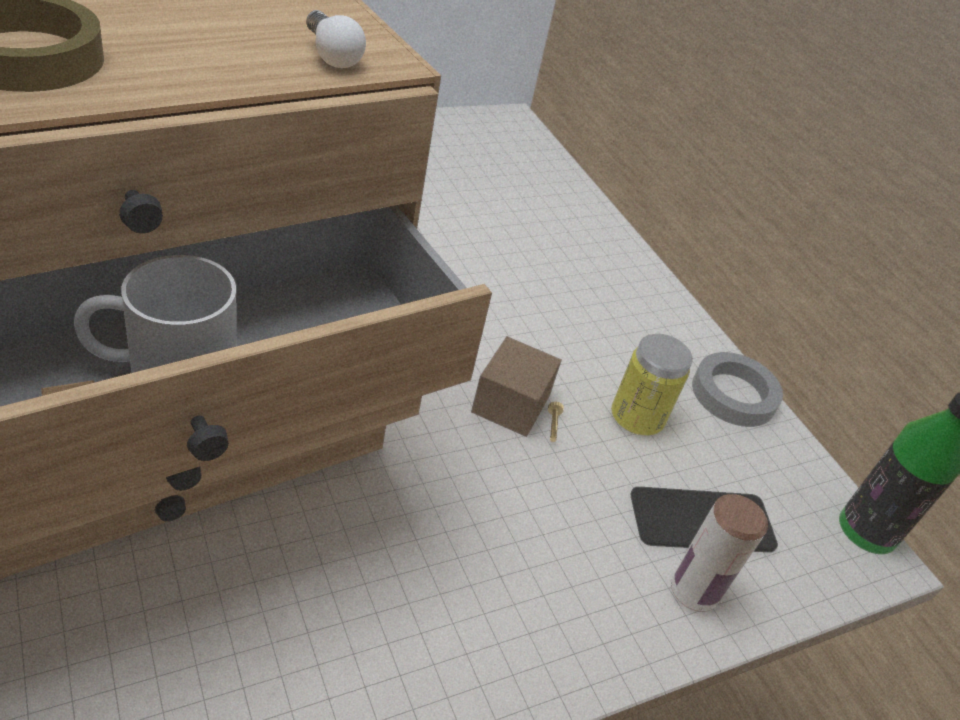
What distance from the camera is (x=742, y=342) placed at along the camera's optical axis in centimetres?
229.8

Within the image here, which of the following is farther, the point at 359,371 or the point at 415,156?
the point at 415,156

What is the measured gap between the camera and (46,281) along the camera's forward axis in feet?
2.23

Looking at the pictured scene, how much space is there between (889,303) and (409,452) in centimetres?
203.6

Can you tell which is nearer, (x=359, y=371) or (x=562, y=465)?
(x=359, y=371)

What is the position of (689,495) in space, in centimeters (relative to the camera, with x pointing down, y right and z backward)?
(15.5, 23.9, -100.5)

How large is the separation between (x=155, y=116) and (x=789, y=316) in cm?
200.8

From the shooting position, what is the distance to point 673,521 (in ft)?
3.19

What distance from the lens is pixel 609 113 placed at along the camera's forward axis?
312.3 cm

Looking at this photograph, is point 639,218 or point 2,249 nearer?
point 2,249

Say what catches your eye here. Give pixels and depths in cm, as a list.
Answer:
- box (515,386): 100.4 cm
- bulb (337,38): 64.4 cm

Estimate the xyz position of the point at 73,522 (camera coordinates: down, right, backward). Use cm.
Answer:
(13.1, -32.8, -71.0)

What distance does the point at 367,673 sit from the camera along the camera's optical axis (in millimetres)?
792

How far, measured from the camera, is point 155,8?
27.15 inches

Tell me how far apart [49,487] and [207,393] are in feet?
0.39

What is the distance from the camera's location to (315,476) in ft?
3.09

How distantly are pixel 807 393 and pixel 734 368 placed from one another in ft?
3.69

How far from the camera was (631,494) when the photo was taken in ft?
3.26
